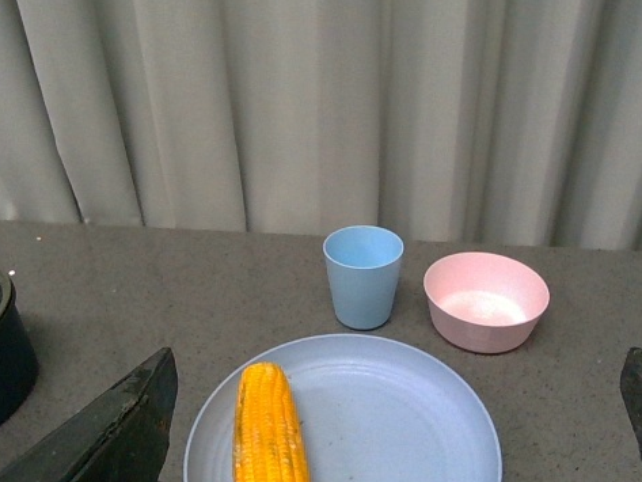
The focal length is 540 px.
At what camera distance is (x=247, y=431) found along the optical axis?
1.246 feet

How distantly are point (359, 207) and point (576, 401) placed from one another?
334mm

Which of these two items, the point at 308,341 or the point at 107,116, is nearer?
the point at 308,341

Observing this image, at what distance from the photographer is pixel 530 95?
0.60 meters

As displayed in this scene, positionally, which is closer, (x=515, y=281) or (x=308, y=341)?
(x=308, y=341)

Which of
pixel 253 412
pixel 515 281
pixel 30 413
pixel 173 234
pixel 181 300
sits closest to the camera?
pixel 253 412

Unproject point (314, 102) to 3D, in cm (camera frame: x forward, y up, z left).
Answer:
(60.6, 15.5, 0.7)

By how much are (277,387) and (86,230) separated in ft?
1.45

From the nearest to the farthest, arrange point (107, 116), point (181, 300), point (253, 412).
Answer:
point (253, 412) → point (181, 300) → point (107, 116)

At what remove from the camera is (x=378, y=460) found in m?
0.40

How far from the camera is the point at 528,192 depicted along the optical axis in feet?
2.13

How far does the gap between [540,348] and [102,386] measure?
40.8 centimetres

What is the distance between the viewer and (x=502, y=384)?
471 millimetres

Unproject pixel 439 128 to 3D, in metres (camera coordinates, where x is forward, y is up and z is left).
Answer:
(0.616, 0.130, -0.136)

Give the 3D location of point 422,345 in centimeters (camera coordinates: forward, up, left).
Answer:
(51.8, -10.1, -9.8)

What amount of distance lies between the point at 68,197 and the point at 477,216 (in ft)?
1.79

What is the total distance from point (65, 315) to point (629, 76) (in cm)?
65.8

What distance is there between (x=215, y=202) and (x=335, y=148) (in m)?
0.18

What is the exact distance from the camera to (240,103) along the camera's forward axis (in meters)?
0.64

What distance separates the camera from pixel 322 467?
40.1 centimetres

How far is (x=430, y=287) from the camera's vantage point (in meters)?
0.55

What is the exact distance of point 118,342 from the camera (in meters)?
0.54
